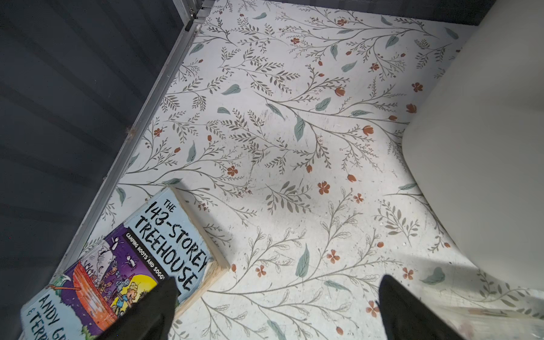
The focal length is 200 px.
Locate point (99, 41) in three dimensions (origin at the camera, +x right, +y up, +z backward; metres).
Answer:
(-0.256, 0.178, -0.310)

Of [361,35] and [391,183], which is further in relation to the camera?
[361,35]

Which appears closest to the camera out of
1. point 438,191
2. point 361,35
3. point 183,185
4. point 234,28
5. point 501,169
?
point 501,169

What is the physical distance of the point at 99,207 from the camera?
33.9cm

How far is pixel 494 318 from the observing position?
20.6 cm

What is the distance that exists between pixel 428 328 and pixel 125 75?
1.540 ft

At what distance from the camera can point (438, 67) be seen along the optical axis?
318mm

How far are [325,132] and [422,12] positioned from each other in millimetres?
304

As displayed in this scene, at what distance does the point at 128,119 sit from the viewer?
381 millimetres

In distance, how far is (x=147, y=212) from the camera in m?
0.258

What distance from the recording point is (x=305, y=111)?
12.31 inches

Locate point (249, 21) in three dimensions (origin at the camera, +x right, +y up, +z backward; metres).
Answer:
(-0.042, 0.264, -0.391)

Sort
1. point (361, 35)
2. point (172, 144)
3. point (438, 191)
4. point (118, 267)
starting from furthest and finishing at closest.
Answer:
point (361, 35) → point (172, 144) → point (118, 267) → point (438, 191)

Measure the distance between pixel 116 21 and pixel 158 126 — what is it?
17.0 centimetres

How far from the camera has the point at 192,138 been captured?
0.314m

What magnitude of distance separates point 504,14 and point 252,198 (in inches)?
10.20

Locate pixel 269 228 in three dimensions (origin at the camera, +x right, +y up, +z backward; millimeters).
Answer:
(-3, -69, -258)

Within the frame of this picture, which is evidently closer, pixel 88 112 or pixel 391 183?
pixel 391 183

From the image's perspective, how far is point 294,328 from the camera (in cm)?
21.9

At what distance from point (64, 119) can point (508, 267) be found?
523 mm

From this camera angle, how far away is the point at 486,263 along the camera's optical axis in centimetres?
19.1

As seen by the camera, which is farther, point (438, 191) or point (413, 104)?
point (413, 104)

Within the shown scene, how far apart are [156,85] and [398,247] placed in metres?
0.492
